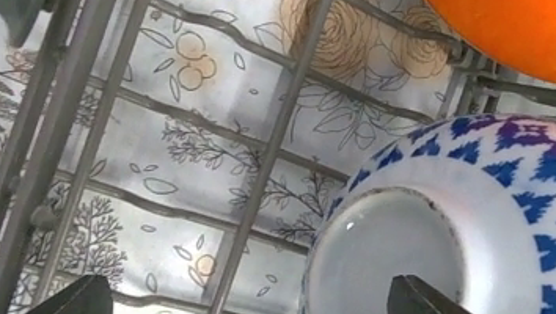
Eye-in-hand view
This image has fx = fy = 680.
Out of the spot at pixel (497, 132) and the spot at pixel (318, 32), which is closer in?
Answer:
the spot at pixel (497, 132)
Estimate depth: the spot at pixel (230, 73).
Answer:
around 221mm
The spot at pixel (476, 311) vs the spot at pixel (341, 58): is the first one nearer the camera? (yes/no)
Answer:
yes
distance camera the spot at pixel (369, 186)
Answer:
around 175mm
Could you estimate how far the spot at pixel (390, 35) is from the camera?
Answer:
around 246mm
